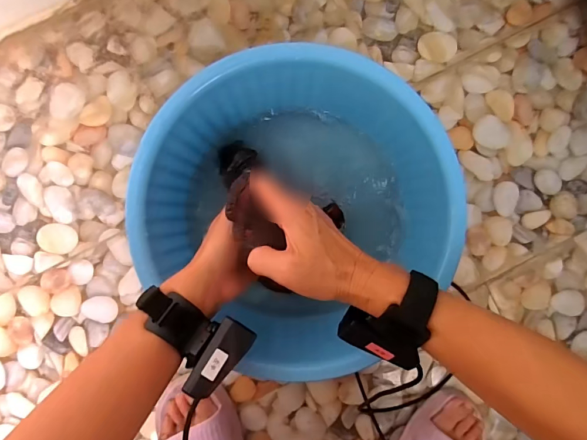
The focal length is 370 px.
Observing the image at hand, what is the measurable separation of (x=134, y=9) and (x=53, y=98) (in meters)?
0.169

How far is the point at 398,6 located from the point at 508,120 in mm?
226

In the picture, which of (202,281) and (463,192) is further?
(463,192)

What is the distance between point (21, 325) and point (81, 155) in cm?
25.9

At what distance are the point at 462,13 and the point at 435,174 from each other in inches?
11.39

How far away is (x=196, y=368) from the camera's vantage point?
1.011 feet

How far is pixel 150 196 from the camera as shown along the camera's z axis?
0.391 meters

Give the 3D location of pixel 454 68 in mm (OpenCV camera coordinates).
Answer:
(229, -217, 521)

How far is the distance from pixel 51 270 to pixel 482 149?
2.118ft

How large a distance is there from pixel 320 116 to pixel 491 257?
321 mm

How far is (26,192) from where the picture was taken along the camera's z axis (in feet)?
1.693

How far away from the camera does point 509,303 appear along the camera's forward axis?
21.23 inches

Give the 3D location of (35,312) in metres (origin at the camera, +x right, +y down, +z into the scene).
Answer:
(-0.368, 0.132, 0.521)

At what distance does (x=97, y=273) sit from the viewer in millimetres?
524

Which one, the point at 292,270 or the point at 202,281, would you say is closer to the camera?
the point at 292,270

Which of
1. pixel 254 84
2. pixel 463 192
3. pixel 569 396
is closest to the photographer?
pixel 569 396

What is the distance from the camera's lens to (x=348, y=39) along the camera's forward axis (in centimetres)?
51.4

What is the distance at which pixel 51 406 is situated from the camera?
25.1 centimetres

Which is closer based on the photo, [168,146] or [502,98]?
[168,146]

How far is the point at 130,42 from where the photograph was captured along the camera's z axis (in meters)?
0.513

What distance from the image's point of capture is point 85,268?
523 mm

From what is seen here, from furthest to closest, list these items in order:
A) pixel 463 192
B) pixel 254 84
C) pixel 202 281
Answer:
1. pixel 254 84
2. pixel 463 192
3. pixel 202 281

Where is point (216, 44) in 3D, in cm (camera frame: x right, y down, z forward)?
(-10.9, -24.8, 51.6)
